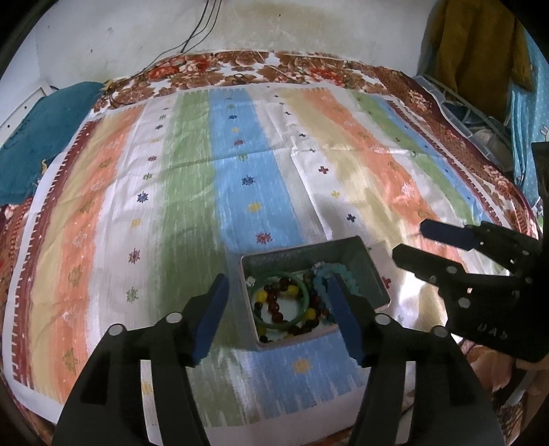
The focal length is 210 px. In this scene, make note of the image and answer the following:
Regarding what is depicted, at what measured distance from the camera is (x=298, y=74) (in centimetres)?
67.5

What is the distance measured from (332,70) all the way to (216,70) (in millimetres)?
496

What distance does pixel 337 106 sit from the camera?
1.885 feet

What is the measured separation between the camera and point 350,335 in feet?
0.250

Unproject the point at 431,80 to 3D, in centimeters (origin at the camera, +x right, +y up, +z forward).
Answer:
(91.5, 87.5, 77.1)

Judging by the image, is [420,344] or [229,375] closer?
[420,344]

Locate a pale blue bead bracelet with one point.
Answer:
(343,274)

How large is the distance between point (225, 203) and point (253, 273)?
0.136m

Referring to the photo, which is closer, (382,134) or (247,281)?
(247,281)

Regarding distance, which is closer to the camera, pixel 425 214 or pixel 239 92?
pixel 425 214

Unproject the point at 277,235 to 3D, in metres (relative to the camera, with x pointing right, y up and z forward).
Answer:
(-0.001, -0.013, 0.294)

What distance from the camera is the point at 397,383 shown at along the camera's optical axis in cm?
4.1

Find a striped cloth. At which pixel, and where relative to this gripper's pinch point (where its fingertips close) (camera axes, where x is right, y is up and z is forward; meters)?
[192,178], offset (-0.148, 0.118, 0.209)

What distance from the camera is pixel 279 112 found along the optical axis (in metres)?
0.491

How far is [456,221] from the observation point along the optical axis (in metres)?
0.353

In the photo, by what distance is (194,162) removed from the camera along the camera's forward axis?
1.191 feet

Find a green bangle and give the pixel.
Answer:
(304,291)

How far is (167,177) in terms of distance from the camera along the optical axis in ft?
1.102

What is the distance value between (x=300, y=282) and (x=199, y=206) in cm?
18.9

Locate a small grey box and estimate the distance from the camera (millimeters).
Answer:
(372, 274), 211 millimeters

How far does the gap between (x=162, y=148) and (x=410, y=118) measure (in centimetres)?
91.9
